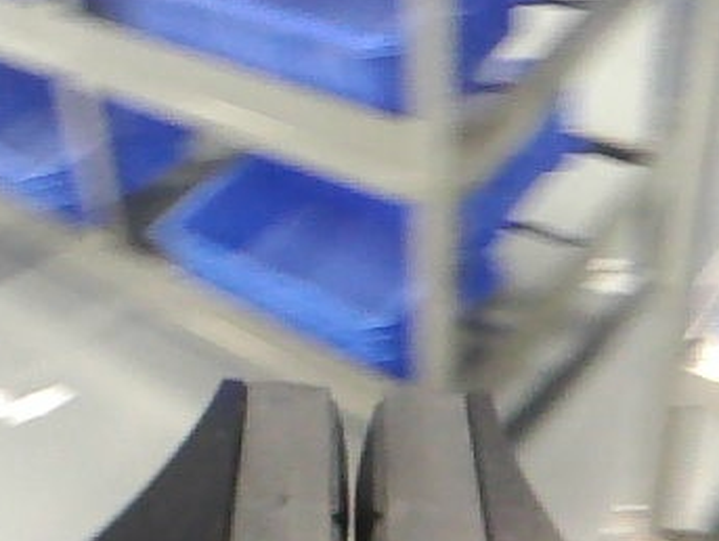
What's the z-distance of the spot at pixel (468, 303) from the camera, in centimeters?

138.6 centimeters

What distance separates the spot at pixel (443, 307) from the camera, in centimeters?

125.7 centimeters

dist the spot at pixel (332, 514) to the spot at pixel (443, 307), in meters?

1.168 meters

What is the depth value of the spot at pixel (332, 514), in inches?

3.7 inches

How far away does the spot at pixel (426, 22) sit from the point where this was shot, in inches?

40.2 inches

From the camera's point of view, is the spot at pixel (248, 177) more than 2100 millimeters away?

no

